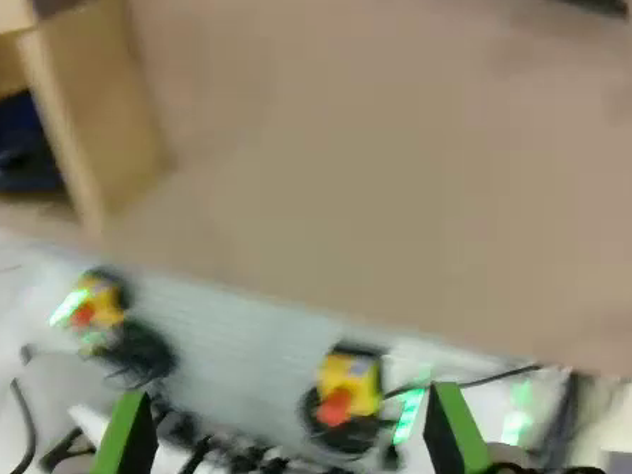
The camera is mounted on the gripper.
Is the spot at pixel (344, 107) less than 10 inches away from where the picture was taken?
Nope.
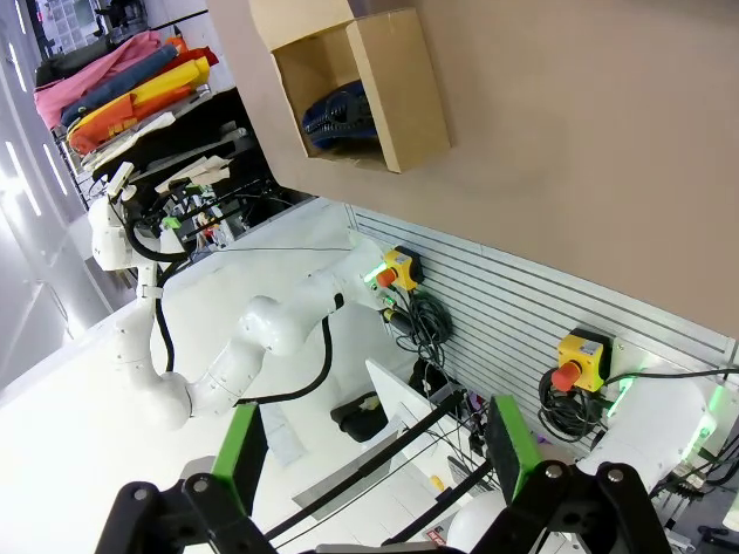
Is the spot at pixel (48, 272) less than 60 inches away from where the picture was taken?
Nope.
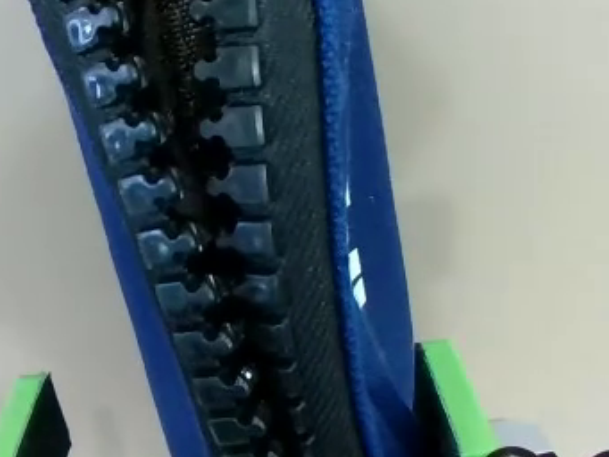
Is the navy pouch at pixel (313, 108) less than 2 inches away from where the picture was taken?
Nope.
